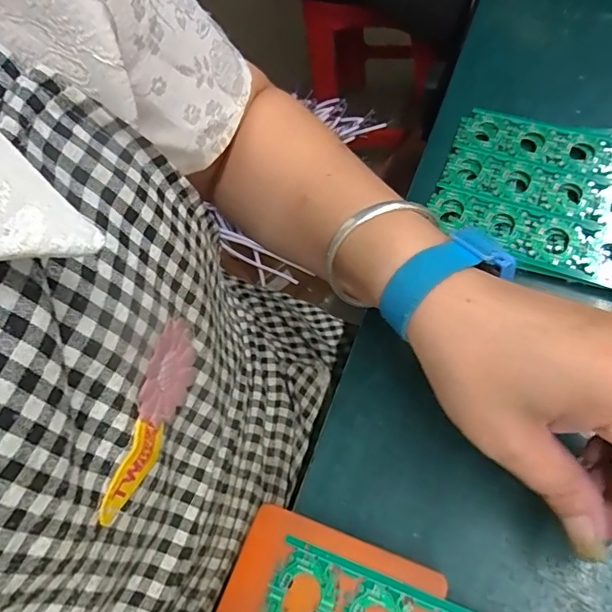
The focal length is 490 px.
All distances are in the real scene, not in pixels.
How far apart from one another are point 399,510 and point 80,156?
21.2 cm

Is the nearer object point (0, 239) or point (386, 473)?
point (0, 239)

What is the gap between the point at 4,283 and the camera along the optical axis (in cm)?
13.3

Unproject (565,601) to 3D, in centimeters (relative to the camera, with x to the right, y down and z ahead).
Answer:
(11.7, 13.1, 22.1)

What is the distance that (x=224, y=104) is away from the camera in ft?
0.891

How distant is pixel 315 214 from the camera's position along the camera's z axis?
0.862 ft

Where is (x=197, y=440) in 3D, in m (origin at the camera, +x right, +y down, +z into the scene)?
(-0.046, 0.058, 0.230)

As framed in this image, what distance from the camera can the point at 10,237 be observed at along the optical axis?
4.91 inches

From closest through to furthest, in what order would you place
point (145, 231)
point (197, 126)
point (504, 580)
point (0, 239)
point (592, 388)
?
1. point (0, 239)
2. point (592, 388)
3. point (145, 231)
4. point (504, 580)
5. point (197, 126)

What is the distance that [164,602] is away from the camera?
0.221 meters

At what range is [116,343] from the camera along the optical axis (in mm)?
169

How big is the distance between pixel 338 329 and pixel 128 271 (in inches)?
10.70

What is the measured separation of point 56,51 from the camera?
16.4 centimetres

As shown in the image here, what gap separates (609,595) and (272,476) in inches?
6.97

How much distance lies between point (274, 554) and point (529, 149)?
0.297 m

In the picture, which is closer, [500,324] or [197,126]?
[500,324]

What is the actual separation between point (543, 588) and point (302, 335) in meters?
0.223

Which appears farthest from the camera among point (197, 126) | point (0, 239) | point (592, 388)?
point (197, 126)

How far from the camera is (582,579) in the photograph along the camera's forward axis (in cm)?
22.3

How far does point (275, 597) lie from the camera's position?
23.4cm

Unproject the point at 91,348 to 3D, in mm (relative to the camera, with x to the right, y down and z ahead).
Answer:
(-65, 12, 162)

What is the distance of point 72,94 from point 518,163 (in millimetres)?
279
